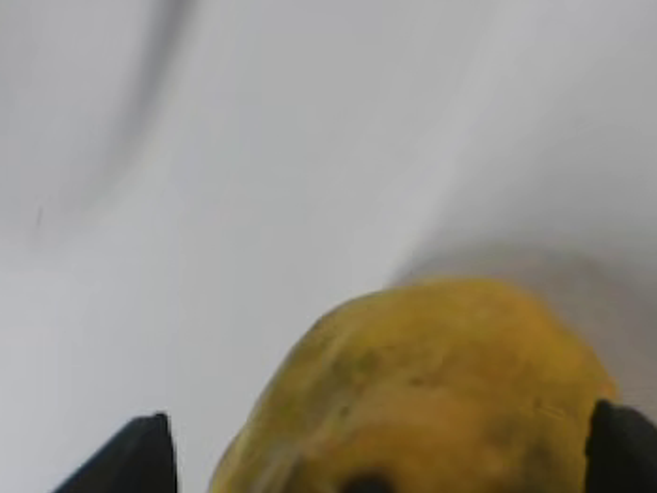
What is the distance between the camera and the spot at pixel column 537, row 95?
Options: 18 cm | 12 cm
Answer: 18 cm
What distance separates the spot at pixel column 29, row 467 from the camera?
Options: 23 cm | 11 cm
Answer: 23 cm
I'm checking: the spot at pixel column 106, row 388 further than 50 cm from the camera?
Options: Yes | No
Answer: No
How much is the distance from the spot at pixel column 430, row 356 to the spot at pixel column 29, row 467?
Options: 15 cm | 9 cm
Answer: 15 cm
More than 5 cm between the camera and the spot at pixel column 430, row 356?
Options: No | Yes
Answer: Yes
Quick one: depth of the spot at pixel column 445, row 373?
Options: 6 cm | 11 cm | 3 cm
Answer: 11 cm
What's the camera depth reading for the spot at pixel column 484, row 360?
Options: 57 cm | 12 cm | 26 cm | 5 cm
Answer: 12 cm
